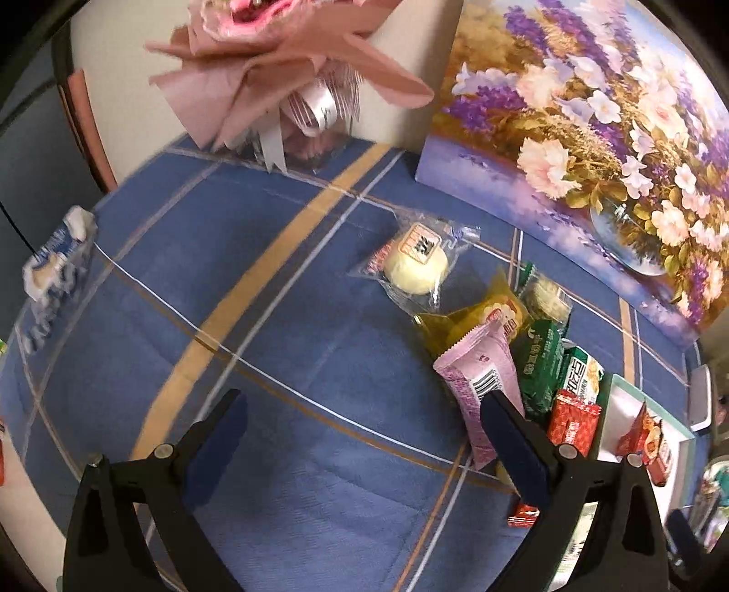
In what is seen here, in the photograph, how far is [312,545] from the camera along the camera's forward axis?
144 millimetres

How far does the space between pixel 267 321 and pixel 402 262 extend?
0.122 m

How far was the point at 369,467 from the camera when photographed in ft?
0.583

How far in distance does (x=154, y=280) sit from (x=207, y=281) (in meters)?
0.072

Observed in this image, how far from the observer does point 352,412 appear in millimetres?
197

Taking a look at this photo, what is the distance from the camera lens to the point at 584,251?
282 mm

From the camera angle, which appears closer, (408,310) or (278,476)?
(278,476)

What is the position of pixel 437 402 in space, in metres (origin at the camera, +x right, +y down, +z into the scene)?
(0.058, 0.070, 0.205)

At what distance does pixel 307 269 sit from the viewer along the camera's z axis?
0.838 feet

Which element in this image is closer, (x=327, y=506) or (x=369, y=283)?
(x=327, y=506)

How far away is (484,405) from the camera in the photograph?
0.103 meters

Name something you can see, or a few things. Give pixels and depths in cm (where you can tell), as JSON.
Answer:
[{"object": "pink bouquet", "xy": [283, 59]}, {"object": "pink pack", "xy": [479, 382], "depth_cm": 15.3}, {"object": "bench", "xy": [283, 364], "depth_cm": 21.0}, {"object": "clear-wrapped bun", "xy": [415, 263]}, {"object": "yellow pack", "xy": [474, 318]}]

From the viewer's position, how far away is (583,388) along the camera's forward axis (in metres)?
0.189

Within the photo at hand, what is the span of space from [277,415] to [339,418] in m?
0.047

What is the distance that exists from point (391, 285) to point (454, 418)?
0.120 meters

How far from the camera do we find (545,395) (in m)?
0.186

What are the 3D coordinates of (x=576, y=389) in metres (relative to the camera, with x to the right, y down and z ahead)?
(0.189, 0.068, 0.189)

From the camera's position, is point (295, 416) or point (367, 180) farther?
point (367, 180)
